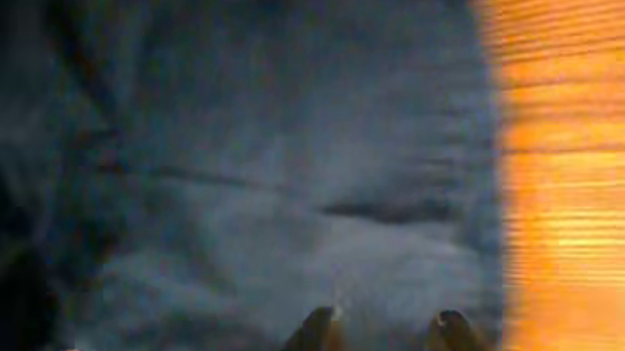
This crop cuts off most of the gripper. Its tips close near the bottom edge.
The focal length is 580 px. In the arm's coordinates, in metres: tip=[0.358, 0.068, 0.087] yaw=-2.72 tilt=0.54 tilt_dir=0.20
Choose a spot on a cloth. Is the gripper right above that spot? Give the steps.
Cloth: pixel (161, 113)
Going straight down, the gripper lands at: (546, 155)
Error right in the image ≈ -0.158 m
Error up in the image ≈ -0.008 m (measured in the arm's xy plane; from this camera angle, the point appears above the landing spot)
Image right, in the arm's axes = (cos(yaw), sin(yaw)) = (cos(-2.72), sin(-2.72)) = (-0.912, -0.409)
Image up, in the arm's axes = (-sin(yaw), cos(yaw)) = (0.409, -0.912)
Move = error right × image right + error up × image up = -0.158 × (-0.912, -0.409) + (-0.008) × (0.409, -0.912) = (0.141, 0.072) m
New position = tip + move = (0.358, 0.068) + (0.141, 0.072) = (0.499, 0.140) m
Distance to move = √(0.141² + 0.072²) = 0.158 m
Lined up (within 0.02 m)? 0.158 ≥ 0.02, so no
